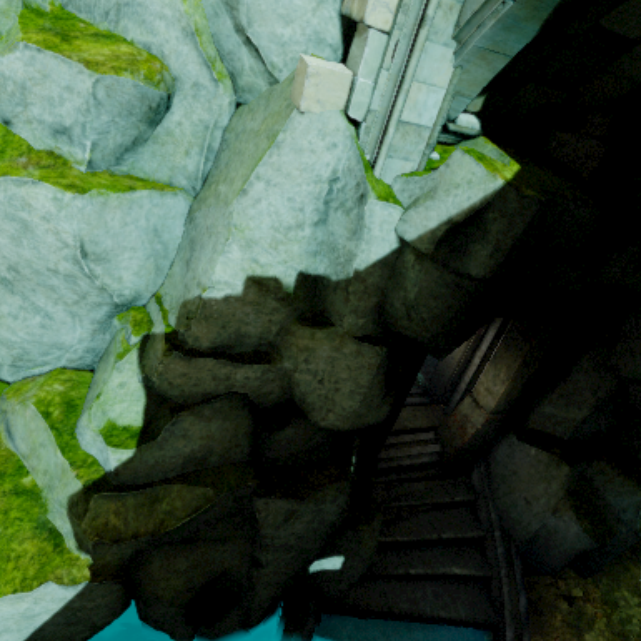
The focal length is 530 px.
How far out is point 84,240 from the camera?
20.1ft

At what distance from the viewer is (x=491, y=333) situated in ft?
33.7

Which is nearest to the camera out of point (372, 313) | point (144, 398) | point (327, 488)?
point (372, 313)

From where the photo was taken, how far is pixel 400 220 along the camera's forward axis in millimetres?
5772

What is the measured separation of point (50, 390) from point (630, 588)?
1108 cm

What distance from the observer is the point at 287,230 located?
605 cm

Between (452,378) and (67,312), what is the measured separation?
24.7 feet

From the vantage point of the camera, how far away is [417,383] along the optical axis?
12244 mm

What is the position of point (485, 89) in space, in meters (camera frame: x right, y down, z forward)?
(1.87, -2.61, 5.82)

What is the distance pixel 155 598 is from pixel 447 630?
538 centimetres

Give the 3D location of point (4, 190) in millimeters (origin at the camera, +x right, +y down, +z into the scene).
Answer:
(-3313, -1384, 5921)

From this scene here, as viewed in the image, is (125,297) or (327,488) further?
(327,488)

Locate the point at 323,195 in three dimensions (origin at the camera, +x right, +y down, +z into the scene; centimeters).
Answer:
(6, -138, 586)

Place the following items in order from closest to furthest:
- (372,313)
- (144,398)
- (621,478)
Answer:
(372,313) → (144,398) → (621,478)

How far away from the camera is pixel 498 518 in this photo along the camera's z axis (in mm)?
10429

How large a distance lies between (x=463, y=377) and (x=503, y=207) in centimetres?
651

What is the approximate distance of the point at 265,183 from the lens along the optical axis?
5.72 meters

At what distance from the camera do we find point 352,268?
609cm

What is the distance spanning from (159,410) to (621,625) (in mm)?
9420

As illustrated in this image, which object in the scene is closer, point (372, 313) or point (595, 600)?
point (372, 313)

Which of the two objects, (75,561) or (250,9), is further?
(75,561)

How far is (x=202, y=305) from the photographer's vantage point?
6.19 m

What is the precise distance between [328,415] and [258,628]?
454 cm
